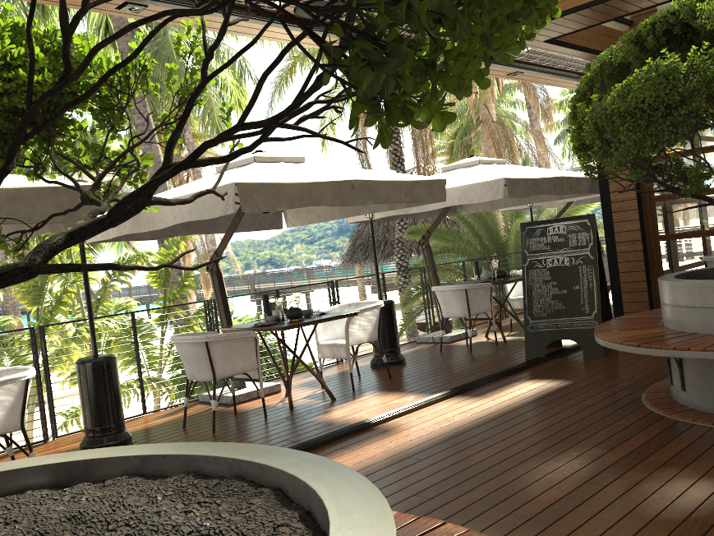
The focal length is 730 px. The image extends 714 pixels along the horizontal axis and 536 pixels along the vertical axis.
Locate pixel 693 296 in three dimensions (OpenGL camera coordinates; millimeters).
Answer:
(2130, -179, -4563)

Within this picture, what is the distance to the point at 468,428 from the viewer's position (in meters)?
4.98

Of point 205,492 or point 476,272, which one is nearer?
point 205,492

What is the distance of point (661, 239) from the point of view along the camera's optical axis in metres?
8.20

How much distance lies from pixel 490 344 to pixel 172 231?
3932mm

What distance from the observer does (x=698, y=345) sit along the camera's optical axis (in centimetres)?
412

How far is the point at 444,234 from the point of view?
15.9 metres

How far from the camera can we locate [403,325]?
51.9ft

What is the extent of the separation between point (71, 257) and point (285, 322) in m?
7.84

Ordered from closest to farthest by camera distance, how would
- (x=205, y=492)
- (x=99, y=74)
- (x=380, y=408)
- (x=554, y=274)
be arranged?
(x=205, y=492) < (x=99, y=74) < (x=380, y=408) < (x=554, y=274)

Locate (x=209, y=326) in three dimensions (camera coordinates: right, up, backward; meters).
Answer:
(-1.51, -0.60, -7.52)

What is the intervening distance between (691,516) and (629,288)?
563cm

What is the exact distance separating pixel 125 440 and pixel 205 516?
15.3ft

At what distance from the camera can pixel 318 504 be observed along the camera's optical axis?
53.7 inches

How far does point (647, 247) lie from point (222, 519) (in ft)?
25.6

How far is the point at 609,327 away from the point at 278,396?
3242 mm

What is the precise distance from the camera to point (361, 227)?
27.0 meters

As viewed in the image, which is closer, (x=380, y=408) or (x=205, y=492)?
(x=205, y=492)

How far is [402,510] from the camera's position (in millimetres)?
3598

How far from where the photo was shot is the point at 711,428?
428cm

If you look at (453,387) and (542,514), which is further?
(453,387)

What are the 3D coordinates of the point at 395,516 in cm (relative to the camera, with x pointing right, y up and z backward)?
(11, -71, -208)

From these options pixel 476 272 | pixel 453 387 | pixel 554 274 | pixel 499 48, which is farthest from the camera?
pixel 476 272
